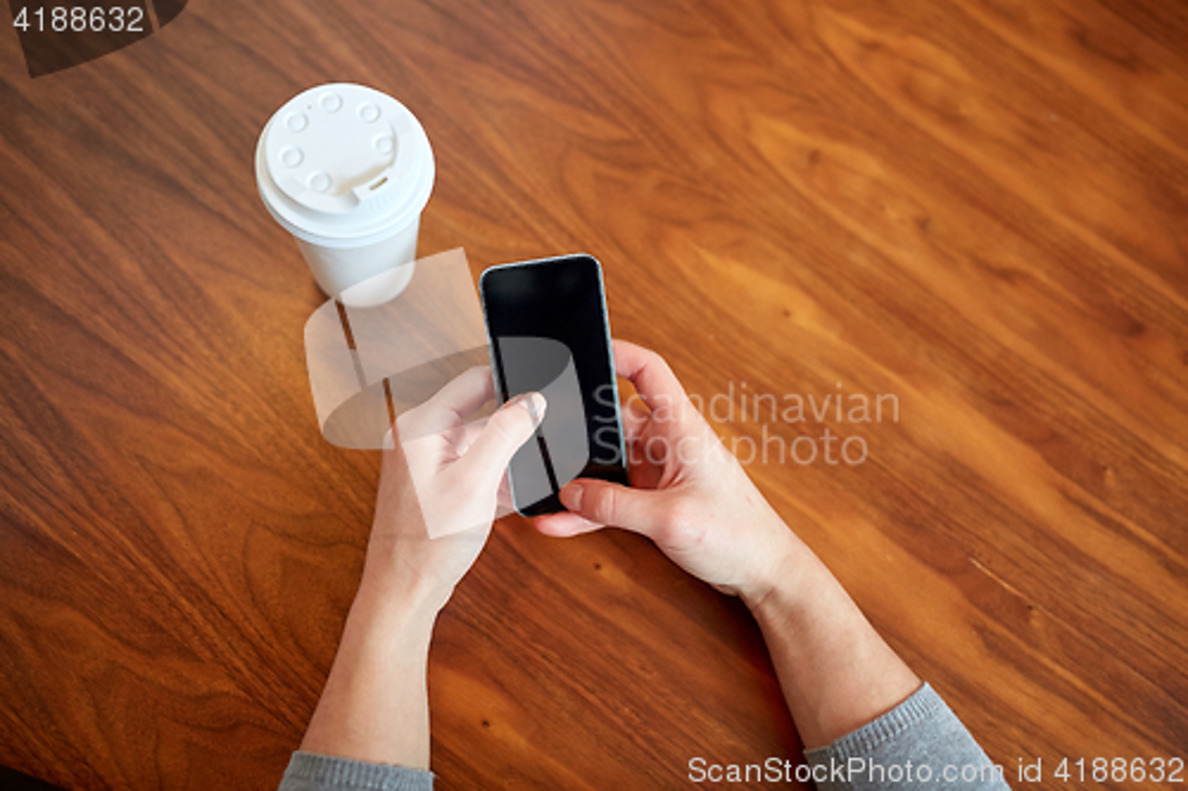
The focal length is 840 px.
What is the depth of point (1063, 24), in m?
0.587
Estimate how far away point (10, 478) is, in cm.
46.6
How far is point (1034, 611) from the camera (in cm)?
49.7
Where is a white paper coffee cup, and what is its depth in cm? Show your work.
Position in the image: (348, 186)
Edge pixels: (321, 86), (378, 302)
Size in the image = √((378 − 321)² + (302 − 86)²) = 223 px
True size ≈ 10.3 cm
Distance = focal length × true size / size in the image = 840 × 10.3 / 223 = 38.8 cm
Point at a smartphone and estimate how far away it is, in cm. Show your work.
Position in the image: (557, 369)
Edge pixels: (540, 260), (564, 509)
Size in the image = √((564 − 540)² + (509 − 260)²) = 250 px
True size ≈ 13.9 cm
Distance = focal length × true size / size in the image = 840 × 13.9 / 250 = 46.7 cm
